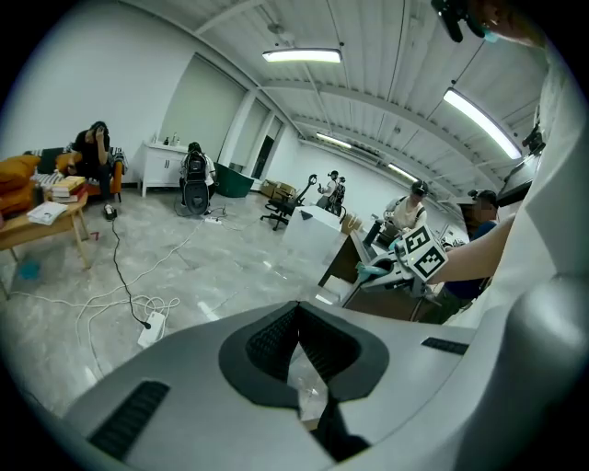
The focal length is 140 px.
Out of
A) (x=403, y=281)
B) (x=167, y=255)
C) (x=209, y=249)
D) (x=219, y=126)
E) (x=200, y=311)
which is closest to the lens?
(x=403, y=281)

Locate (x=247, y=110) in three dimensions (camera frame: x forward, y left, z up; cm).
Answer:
(257.7, 114.0, 295.8)

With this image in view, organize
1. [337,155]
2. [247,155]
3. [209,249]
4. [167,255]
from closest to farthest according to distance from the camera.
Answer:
1. [167,255]
2. [209,249]
3. [247,155]
4. [337,155]

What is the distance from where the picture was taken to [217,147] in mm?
2711

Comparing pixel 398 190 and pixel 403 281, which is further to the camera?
pixel 398 190

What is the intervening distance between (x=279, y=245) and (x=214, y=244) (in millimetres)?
885

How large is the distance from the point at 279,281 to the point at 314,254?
2.703ft

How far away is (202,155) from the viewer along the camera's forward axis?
1.451m

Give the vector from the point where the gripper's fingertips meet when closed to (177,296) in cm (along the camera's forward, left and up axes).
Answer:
(61.4, 79.9, -36.7)

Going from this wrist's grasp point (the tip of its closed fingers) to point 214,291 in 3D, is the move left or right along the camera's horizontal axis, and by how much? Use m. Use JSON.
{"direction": "left", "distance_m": 0.608}

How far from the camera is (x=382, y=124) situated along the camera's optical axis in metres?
2.283

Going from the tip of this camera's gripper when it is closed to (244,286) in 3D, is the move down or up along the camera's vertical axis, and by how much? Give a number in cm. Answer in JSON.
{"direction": "down", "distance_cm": 38.7}

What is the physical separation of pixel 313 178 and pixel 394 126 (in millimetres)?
2186

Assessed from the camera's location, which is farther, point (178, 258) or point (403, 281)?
point (178, 258)

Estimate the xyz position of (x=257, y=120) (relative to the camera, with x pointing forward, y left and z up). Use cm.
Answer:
(314.8, 103.8, 313.9)

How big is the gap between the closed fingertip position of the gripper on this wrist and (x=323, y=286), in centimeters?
155.7

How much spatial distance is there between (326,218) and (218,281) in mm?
1732

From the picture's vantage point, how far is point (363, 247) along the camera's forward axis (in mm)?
817

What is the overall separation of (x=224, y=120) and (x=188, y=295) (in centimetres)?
349.6

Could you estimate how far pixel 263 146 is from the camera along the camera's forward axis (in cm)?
398.3

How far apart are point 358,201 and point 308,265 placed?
3.869 metres

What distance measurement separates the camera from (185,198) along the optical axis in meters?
1.480

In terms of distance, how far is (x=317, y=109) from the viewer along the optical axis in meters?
2.934

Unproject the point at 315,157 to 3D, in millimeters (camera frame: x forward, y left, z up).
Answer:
(4914, -779, 2944)

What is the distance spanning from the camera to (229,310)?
0.845 metres

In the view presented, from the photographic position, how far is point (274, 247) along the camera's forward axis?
1866mm

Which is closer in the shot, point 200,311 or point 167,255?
point 200,311
